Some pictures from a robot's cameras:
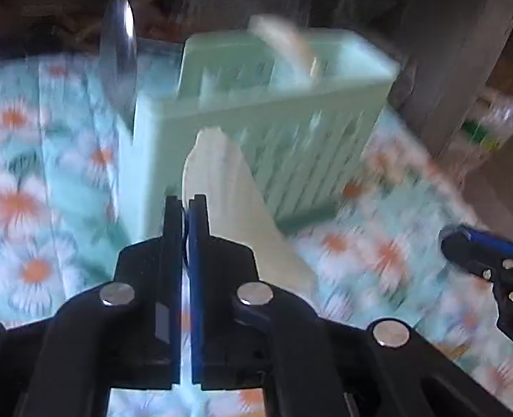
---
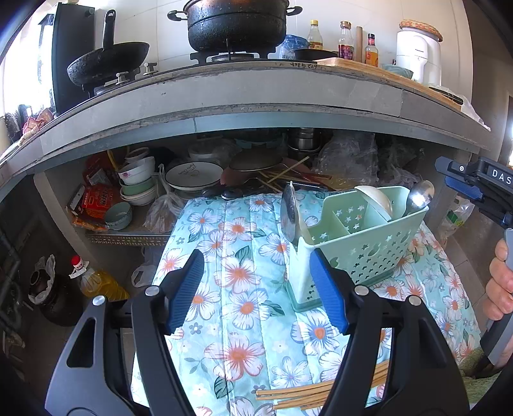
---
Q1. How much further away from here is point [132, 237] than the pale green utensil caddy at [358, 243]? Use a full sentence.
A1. The additional distance from the camera to point [132, 237], beyond the pale green utensil caddy at [358, 243], is 36.6 centimetres.

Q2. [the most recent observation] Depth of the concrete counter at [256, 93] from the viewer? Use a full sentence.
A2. The camera is separated from the concrete counter at [256, 93] by 25.5 centimetres.

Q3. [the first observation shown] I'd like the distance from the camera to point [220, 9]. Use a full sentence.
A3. In camera coordinates, point [220, 9] has a depth of 58.8 centimetres.

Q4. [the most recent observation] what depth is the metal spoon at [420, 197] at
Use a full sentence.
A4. The distance between the lens and the metal spoon at [420, 197] is 19.8 centimetres.

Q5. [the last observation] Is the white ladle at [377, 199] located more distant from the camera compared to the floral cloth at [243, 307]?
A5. No

